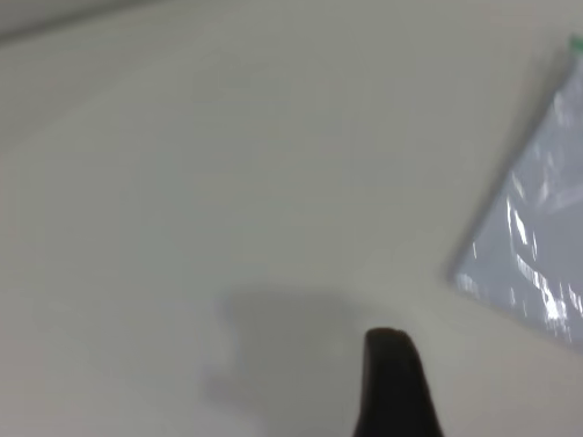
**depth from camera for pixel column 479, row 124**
0.597m

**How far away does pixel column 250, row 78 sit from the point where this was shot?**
0.612m

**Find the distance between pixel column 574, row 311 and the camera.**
0.569m

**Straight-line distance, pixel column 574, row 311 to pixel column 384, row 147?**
0.198m

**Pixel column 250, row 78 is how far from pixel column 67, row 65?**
0.162m

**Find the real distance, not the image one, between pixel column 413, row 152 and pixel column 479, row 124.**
0.059m

